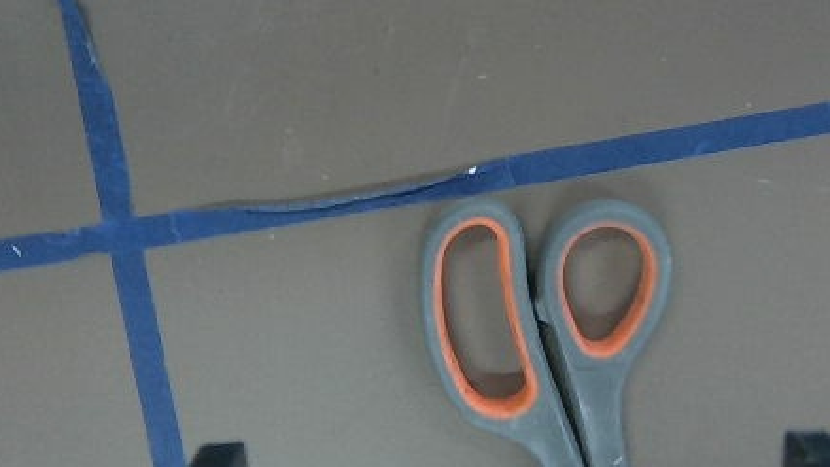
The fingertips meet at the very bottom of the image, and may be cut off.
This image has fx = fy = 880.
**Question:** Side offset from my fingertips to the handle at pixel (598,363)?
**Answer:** Maybe 34mm to the right.

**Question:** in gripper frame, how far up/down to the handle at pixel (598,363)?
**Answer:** Shift 23mm down.

